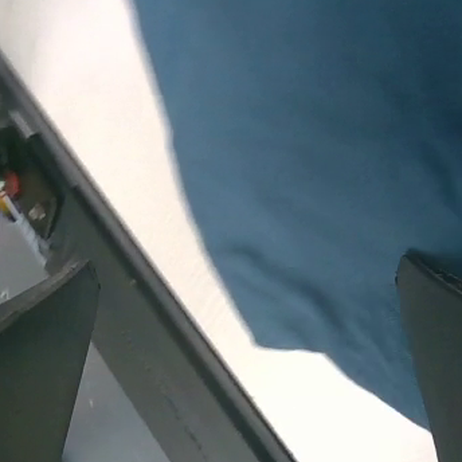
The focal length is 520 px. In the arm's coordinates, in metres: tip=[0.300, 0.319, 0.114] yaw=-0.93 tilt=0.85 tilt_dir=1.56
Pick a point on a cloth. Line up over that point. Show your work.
Cloth: at (427, 65)
Where the gripper would land: (412, 173)
Error right in the image ~ 0.002 m
Error up in the image ~ 0.045 m
Image right, in the arm's axes = (cos(yaw), sin(yaw)) = (cos(-0.93), sin(-0.93)) = (0.598, -0.802)
Image up, in the arm's axes = (-sin(yaw), cos(yaw)) = (0.802, 0.598)
Move = error right * image right + error up * image up = 0.002 * (0.598, -0.802) + 0.045 * (0.802, 0.598) = (0.037, 0.025) m
New position = tip + move = (0.300, 0.319) + (0.037, 0.025) = (0.337, 0.344) m
Length of the move = sqrt(0.037**2 + 0.025**2) = 0.045 m
Lined up to begin with (within 0.02 m)? 0.045 >= 0.02, so no
